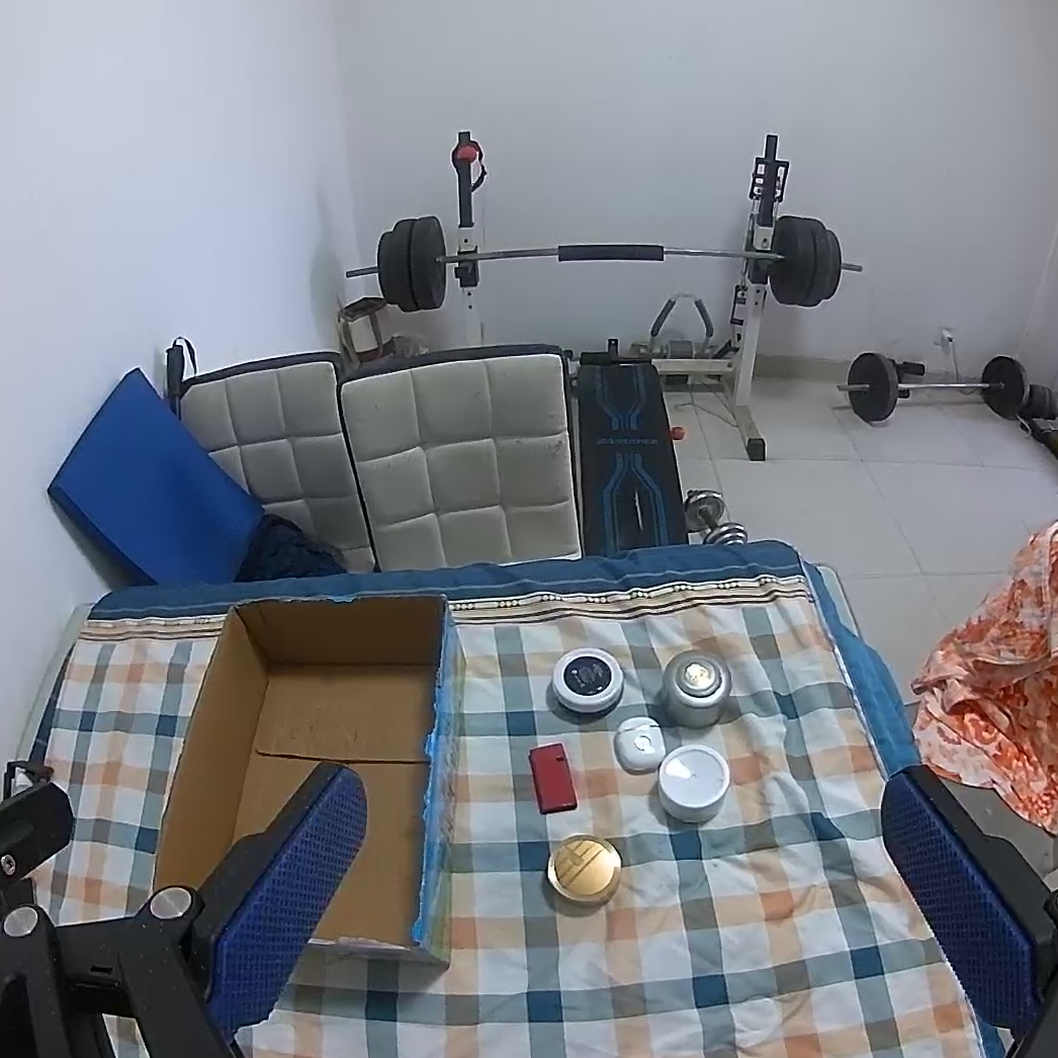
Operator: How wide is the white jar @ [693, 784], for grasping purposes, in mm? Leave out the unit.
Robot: 69
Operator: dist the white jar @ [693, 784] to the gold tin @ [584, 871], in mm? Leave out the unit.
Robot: 131
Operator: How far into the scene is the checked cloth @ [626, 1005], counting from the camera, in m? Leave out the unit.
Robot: 0.446
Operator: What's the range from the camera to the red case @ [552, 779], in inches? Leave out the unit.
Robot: 23.3
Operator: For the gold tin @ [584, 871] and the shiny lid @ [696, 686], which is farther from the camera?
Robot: shiny lid
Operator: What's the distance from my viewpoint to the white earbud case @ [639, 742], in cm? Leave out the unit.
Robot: 61.7
